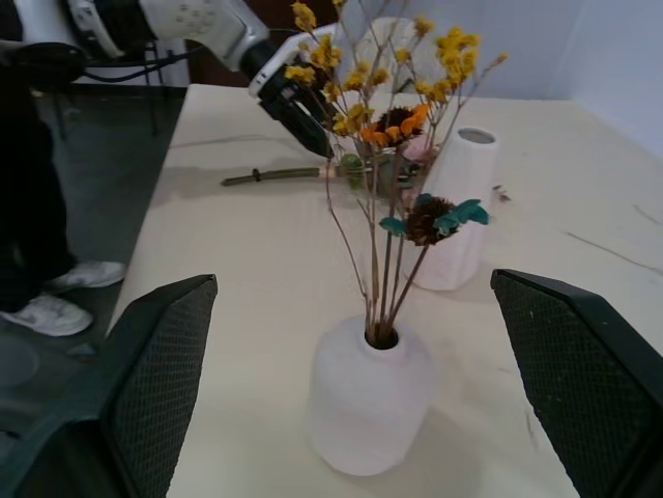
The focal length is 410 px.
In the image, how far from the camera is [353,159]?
18.16 inches

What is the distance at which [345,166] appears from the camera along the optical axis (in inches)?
18.29

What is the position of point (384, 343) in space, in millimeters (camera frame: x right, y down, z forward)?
(32, 52, 220)

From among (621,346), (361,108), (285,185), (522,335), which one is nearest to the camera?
(621,346)

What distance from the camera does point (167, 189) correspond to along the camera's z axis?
0.478 metres

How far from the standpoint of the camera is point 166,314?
72 mm

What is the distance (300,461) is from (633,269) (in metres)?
0.419

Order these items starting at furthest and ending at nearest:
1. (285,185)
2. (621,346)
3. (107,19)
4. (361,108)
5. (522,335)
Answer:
1. (285,185)
2. (107,19)
3. (361,108)
4. (522,335)
5. (621,346)

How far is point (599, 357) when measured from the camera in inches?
2.59

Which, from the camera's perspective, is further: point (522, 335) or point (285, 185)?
point (285, 185)

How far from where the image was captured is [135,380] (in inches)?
2.39

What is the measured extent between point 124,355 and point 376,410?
17.1 cm

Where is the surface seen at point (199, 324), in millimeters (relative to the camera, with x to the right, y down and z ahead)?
(-27, 17, 88)

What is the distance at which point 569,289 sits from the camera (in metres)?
0.080

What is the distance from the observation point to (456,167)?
32.3 cm

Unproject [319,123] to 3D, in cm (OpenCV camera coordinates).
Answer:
(-0.7, -13.4, 44.3)

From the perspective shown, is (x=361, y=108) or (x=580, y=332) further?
(x=361, y=108)

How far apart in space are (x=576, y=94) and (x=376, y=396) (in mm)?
971

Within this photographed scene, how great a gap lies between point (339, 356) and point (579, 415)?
0.510 ft

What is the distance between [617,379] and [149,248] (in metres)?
0.404

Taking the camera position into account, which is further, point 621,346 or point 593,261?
point 593,261

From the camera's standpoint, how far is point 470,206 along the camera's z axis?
192 mm
